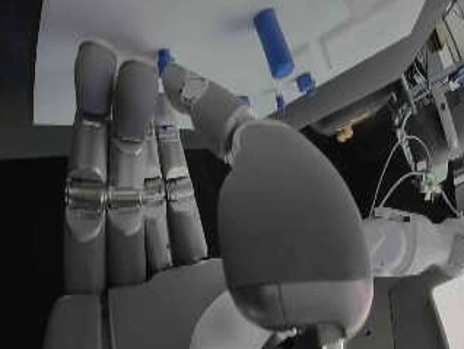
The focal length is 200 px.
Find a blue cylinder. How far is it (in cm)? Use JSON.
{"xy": [279, 60], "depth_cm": 11.5}
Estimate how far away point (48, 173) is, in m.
0.25
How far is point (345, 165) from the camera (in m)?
2.71
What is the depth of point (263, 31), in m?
0.12
